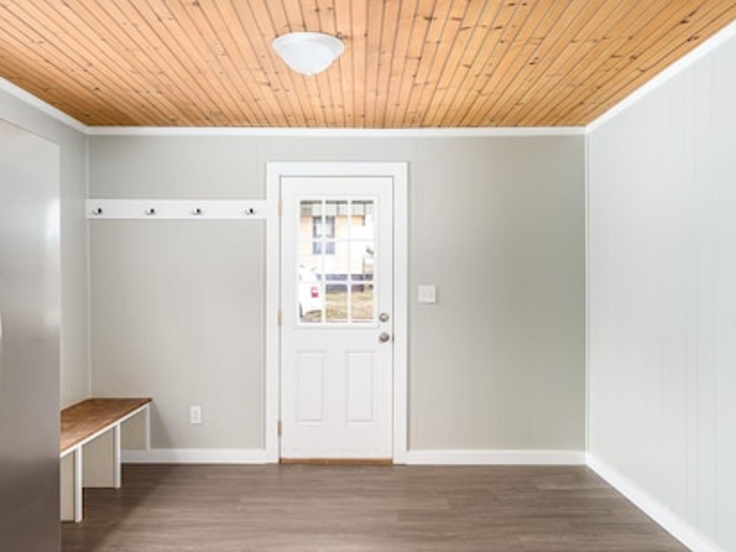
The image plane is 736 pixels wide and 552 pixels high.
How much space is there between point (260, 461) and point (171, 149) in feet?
7.69

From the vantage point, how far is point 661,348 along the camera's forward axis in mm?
3165

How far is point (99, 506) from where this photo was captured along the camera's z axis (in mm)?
3362

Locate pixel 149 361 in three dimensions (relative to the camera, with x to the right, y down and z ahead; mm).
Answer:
(-1578, 614, 4140)

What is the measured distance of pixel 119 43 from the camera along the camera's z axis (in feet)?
8.65

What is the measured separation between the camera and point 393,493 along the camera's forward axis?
3.62 meters

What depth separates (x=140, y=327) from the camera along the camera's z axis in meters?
4.14

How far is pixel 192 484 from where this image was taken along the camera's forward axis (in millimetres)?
3707

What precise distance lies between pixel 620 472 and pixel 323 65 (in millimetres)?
3012

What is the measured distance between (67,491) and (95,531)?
12.1 inches

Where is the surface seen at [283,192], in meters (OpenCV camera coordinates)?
(-0.61, -0.60, 4.18)

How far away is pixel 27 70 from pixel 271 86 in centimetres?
125

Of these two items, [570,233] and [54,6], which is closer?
[54,6]

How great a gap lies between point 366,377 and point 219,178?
70.4 inches

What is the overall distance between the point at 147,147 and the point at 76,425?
198 centimetres

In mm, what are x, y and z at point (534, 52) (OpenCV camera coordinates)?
(791, -1061, 2795)

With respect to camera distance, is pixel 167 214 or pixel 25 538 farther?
pixel 167 214

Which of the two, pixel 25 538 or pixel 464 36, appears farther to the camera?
pixel 464 36

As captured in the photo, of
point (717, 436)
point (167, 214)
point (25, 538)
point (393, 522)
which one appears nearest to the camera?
point (25, 538)

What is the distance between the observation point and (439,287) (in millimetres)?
4200

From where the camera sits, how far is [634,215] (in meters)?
3.44

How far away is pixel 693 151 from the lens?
2818 mm

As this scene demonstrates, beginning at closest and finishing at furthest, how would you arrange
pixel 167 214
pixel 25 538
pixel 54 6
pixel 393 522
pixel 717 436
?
pixel 25 538
pixel 54 6
pixel 717 436
pixel 393 522
pixel 167 214
